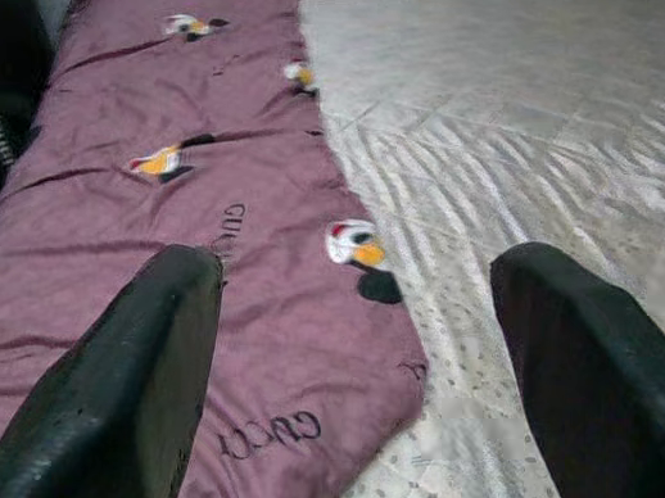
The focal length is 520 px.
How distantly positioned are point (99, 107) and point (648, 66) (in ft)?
3.334

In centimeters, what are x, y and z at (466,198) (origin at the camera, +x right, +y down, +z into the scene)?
(18.0, -6.8, 70.9)

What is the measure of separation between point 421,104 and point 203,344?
874mm

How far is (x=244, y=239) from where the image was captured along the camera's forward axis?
1.983 feet

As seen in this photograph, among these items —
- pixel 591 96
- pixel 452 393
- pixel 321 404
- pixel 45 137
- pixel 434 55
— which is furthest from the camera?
pixel 434 55

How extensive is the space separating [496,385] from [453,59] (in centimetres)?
74.5

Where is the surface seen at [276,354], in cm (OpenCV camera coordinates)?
(-5.0, 9.5, 47.6)

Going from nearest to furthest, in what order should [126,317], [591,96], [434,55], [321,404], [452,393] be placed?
1. [126,317]
2. [321,404]
3. [452,393]
4. [591,96]
5. [434,55]

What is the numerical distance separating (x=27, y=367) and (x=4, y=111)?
0.742m

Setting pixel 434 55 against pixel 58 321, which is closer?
pixel 58 321

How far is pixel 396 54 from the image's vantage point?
1061 mm

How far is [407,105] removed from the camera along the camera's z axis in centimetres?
90.0

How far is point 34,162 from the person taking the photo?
75.6cm

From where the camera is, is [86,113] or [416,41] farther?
[416,41]

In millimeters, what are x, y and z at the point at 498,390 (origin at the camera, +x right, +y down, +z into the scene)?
(153, 131, 495)

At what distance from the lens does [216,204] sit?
25.73 inches

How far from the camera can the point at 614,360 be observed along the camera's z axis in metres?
0.068

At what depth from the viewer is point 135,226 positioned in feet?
2.079

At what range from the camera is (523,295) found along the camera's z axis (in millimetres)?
95

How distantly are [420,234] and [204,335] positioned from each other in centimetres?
58.2

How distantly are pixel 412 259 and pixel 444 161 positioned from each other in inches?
8.67

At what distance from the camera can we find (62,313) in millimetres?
532

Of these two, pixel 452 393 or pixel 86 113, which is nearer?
pixel 452 393
